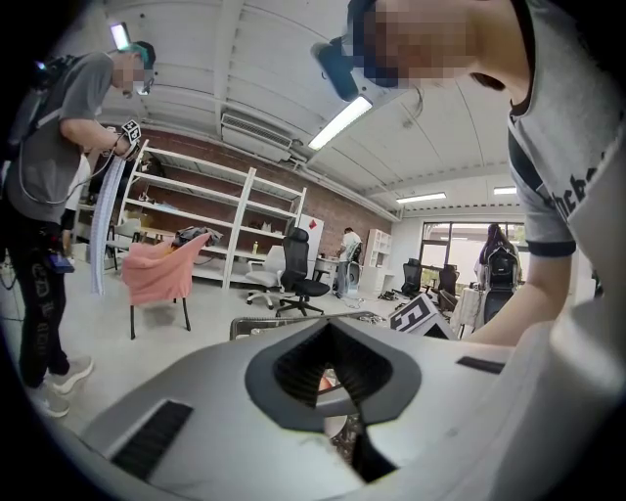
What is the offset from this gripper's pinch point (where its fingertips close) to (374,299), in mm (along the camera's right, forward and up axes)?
(1288, 3044, -1166)

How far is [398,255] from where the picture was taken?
4.38 m

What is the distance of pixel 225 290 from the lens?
74.03 inches

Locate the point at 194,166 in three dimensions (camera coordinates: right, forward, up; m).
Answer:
(-2.000, 1.784, 1.301)

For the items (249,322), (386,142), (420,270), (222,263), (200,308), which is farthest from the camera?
(420,270)

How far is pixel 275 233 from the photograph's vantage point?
8.233 ft

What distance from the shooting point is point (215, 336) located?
39.63 inches

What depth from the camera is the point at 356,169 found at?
2.88 m

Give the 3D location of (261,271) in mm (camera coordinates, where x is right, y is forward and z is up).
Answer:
(-810, 2027, -354)

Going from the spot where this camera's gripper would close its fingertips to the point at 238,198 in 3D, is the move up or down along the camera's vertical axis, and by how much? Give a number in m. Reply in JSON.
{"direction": "up", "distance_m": 0.780}

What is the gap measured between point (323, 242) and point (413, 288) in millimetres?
2305

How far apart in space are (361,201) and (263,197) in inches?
95.15

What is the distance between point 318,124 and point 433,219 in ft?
13.29

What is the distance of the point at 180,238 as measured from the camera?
2.875 feet

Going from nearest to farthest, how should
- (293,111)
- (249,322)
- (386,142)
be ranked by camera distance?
(249,322) < (293,111) < (386,142)

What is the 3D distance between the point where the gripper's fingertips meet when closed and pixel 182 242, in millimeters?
1301

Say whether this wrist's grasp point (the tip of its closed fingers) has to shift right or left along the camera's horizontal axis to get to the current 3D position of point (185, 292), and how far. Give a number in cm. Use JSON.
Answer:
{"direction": "left", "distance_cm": 102.1}

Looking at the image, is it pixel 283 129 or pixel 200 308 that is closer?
pixel 200 308

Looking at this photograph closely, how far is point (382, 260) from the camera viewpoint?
4546mm

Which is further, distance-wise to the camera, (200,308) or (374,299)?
(374,299)

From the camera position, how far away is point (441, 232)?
11.542 ft

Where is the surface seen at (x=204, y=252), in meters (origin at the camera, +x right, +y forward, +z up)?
(-1.954, 2.180, -0.102)

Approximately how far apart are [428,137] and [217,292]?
3.66 meters

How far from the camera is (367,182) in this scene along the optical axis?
331.5cm

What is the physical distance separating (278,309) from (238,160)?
2.72m

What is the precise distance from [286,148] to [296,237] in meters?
1.60

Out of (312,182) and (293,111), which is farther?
(312,182)
